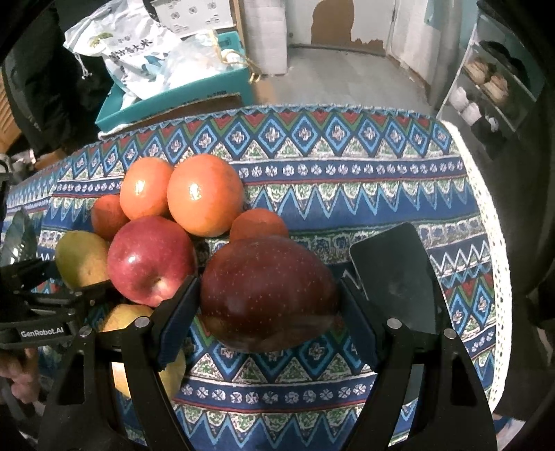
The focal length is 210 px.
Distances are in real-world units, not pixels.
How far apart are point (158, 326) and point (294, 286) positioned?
0.191ft

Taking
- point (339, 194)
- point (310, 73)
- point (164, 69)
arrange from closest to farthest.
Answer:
point (339, 194) < point (164, 69) < point (310, 73)

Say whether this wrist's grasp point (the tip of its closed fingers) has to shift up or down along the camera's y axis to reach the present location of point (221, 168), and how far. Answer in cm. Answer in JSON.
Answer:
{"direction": "up", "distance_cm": 7.8}

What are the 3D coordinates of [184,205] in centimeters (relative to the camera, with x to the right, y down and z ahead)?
(-6.0, -1.3, 14.6)

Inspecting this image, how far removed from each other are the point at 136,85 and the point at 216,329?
527 millimetres

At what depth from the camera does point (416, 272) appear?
152mm

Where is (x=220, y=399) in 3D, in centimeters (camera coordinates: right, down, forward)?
(-3.9, 14.3, 12.9)

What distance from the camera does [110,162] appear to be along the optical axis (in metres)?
0.22

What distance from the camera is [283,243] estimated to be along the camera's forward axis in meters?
0.10

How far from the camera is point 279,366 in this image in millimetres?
144

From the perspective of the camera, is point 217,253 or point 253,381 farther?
point 253,381

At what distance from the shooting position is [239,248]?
9.9 cm

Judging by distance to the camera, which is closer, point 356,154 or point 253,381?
point 253,381

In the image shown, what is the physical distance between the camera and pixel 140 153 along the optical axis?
223 mm

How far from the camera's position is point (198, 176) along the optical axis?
146 millimetres

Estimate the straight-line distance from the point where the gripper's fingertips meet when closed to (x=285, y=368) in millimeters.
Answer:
80

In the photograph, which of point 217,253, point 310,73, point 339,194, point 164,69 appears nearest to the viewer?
point 217,253

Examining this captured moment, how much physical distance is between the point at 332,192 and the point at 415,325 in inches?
5.81

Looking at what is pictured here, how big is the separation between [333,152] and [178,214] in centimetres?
16.1

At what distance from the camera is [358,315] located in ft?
0.26

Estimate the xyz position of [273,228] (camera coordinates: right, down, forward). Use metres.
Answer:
(0.004, 0.003, 0.152)

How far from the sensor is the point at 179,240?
0.14 m

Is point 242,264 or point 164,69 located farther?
point 164,69

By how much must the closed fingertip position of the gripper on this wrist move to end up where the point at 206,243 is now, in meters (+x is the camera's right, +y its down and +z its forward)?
(-0.058, -0.019, 0.061)

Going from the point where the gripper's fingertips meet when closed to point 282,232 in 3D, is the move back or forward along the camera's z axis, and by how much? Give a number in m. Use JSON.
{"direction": "forward", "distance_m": 0.025}

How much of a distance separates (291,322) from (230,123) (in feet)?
0.69

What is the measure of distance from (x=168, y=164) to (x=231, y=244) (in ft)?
0.37
